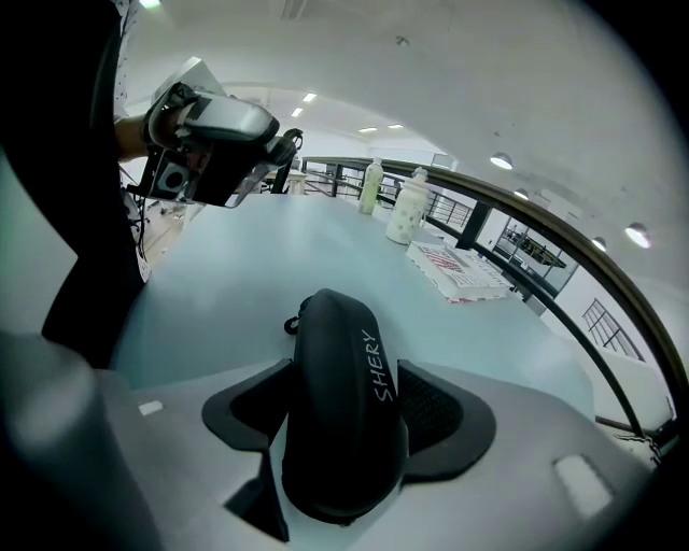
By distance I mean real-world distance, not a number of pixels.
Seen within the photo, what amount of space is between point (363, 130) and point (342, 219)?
7.015m

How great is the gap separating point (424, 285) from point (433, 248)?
13.4cm

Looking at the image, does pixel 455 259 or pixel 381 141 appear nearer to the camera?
pixel 455 259

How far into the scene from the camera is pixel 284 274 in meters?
0.245

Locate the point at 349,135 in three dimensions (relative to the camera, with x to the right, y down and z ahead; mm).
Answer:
(192, -5436, 4950)

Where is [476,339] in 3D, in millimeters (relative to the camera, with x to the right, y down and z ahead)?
(203, 93, 201)

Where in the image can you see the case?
(338, 420)

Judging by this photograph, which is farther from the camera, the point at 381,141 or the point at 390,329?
the point at 381,141

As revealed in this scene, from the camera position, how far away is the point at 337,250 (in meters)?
0.342

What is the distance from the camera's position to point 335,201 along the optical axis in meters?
0.753

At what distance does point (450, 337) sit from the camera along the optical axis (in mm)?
198

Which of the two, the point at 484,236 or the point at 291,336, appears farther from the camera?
the point at 484,236

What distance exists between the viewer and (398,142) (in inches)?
191.26

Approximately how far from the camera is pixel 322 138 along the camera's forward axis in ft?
16.017

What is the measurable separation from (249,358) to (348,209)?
0.656 metres

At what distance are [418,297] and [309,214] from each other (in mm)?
433

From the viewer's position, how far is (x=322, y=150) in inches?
202.39

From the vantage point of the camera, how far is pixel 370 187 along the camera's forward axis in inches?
22.96
